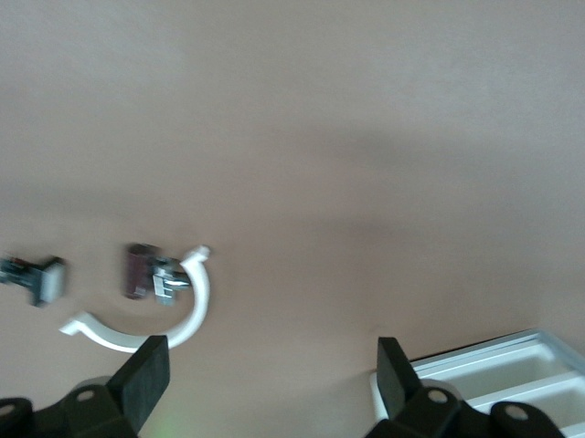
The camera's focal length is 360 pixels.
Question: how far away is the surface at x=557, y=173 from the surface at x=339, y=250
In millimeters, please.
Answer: 304 mm

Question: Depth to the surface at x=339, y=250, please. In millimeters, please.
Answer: 457 mm

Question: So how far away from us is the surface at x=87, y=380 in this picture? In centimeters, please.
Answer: 47.2 cm

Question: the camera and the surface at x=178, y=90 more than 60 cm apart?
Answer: nope

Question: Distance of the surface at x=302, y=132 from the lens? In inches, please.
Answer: 15.6 in

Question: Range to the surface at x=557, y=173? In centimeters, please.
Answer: 46.1 cm

